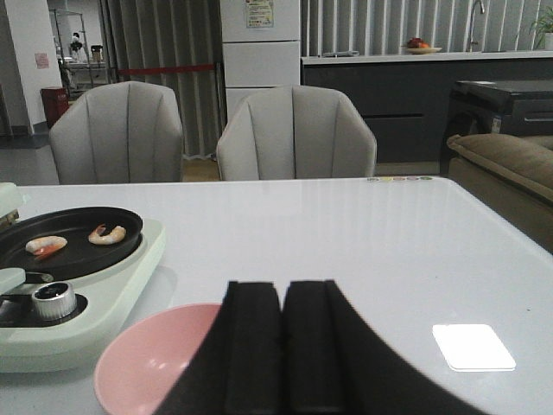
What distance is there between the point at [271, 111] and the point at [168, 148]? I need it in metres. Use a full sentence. The point at [168, 148] lies at a distance from the point at [271, 111] of about 0.410 meters.
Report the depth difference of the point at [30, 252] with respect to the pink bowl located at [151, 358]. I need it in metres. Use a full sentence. Taking the pink bowl located at [151, 358] as the reference, the point at [30, 252] is farther away by 0.152 meters.
